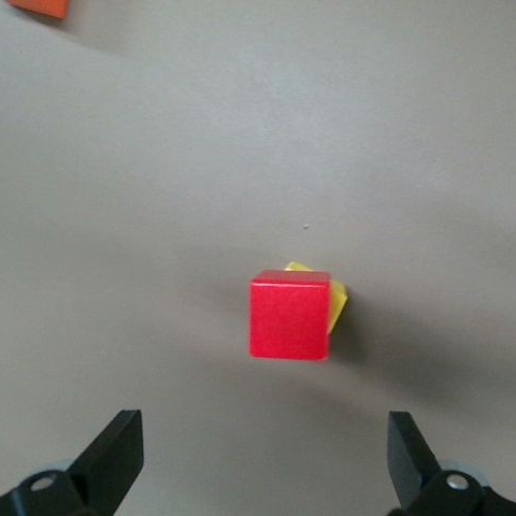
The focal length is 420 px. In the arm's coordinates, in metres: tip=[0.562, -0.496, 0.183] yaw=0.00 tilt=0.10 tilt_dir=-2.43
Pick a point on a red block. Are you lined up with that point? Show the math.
Red block: at (289, 314)
Spot straight below the gripper: (287, 343)
Offset right in the image: about 0.002 m
Offset up in the image: about 0.018 m
Image right, in the arm's axes = (cos(yaw), sin(yaw)) = (cos(0.00), sin(0.00)) = (1.000, 0.000)
Image up, in the arm's axes = (-sin(yaw), cos(yaw)) = (0.000, 1.000)
Move = offset right * image right + offset up * image up = 0.002 * (1.000, 0.000) + 0.018 * (0.000, 1.000) = (0.002, 0.018) m
New position = tip + move = (0.562, -0.496) + (0.002, 0.018) = (0.564, -0.478) m
Distance to move = sqrt(0.002^2 + 0.018^2) = 0.018 m
Lined up (within 0.02 m)? 0.018 < 0.02, so yes
